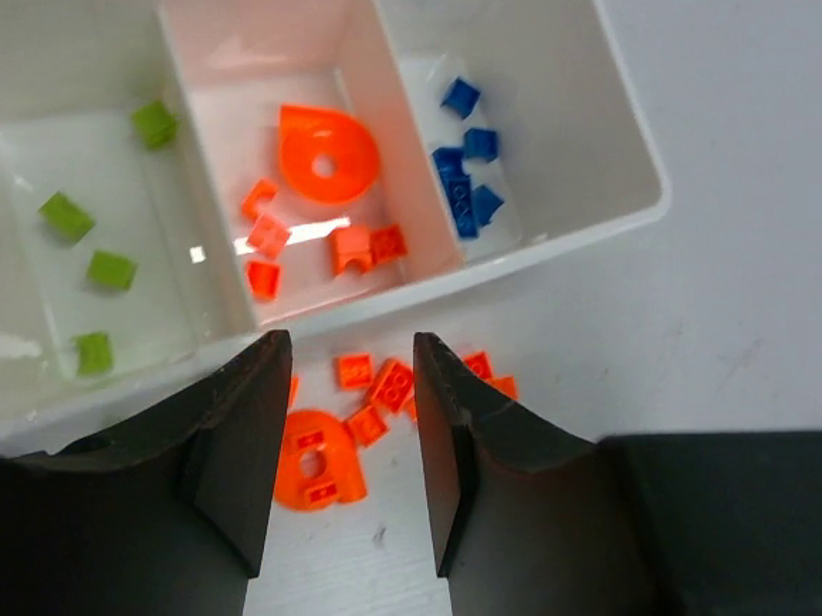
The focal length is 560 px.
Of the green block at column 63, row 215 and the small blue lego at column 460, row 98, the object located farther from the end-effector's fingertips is the small blue lego.
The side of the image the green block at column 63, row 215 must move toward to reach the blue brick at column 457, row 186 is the right.
